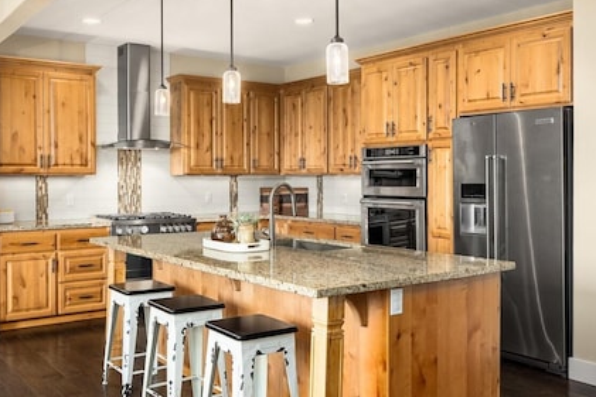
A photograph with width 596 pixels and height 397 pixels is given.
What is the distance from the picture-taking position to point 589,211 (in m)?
4.07

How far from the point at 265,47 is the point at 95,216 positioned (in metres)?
2.50

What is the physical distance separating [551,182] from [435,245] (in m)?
1.17

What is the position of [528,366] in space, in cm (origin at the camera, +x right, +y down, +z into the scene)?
(161, 118, 441)

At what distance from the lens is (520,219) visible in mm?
4402

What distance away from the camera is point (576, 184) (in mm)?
4138

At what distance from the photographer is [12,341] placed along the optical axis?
498cm

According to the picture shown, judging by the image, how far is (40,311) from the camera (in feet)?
17.9

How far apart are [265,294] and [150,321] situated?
26.8 inches

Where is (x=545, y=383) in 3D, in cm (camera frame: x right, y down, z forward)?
(160, 120, 407)

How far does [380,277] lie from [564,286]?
7.14 feet

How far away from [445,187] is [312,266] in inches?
96.9

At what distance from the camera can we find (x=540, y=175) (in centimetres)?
429

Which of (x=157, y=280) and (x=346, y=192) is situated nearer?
(x=157, y=280)

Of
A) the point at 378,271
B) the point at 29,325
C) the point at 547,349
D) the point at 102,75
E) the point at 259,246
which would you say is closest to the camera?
the point at 378,271

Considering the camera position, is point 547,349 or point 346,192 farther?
point 346,192

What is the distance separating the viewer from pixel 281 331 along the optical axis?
2.76 m

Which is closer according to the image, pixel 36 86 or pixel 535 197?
pixel 535 197

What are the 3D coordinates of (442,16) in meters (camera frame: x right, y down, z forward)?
(1.23, -1.56, 5.36)

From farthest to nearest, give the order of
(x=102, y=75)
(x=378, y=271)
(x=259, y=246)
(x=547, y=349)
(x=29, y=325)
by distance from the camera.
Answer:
(x=102, y=75) → (x=29, y=325) → (x=547, y=349) → (x=259, y=246) → (x=378, y=271)

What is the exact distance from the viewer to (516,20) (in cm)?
522

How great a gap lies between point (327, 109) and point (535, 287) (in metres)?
3.23

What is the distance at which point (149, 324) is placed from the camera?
3.48 m
